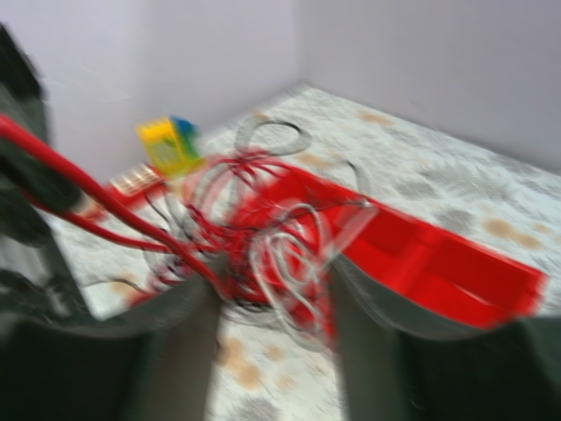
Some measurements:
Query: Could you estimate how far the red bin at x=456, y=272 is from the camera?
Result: Depth: 43.4 centimeters.
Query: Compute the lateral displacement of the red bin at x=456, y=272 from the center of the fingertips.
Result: Roughly 22.3 centimeters right.
